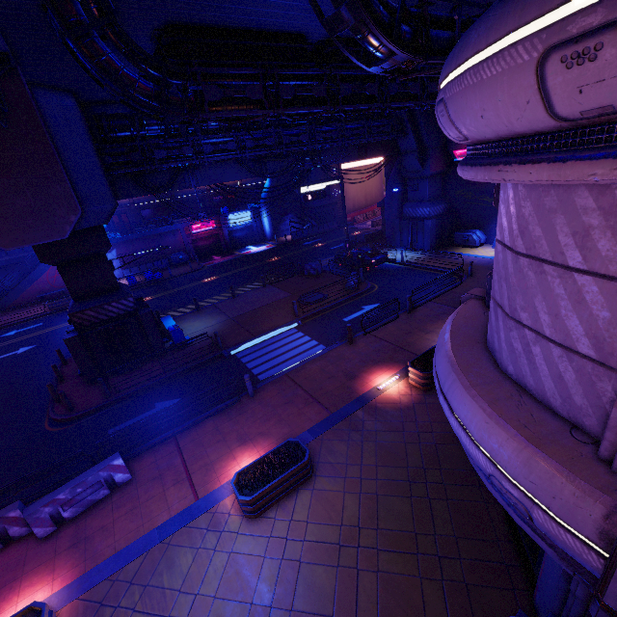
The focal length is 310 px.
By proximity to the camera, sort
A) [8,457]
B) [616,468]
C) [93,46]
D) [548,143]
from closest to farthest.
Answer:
[548,143]
[616,468]
[93,46]
[8,457]

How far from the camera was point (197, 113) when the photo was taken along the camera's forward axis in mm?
8719

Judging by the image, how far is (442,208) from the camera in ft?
90.3

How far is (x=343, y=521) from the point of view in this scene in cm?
786

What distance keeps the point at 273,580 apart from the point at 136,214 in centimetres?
4459

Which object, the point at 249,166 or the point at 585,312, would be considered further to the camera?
the point at 249,166

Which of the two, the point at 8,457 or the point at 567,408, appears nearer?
the point at 567,408

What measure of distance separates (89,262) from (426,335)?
56.4 ft

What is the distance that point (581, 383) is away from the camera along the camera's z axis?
375cm

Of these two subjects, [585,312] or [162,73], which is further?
[162,73]

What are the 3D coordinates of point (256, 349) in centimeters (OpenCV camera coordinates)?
(-282, 224, 1686)

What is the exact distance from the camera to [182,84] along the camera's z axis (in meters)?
8.65

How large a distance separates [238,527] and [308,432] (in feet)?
11.4

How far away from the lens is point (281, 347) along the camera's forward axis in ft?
54.5

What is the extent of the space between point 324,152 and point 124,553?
26.1 metres

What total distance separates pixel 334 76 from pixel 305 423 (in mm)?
12292

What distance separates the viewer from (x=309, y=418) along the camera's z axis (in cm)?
1127

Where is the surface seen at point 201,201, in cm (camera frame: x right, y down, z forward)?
(-1580, -1566, 4534)

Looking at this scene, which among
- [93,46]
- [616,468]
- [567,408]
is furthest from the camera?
[93,46]

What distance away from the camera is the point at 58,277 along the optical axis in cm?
3331

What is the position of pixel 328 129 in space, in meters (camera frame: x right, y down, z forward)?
(1.32, -11.97, 20.66)

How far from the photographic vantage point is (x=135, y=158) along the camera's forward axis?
15.0m

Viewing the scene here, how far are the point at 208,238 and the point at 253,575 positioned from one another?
40054 millimetres
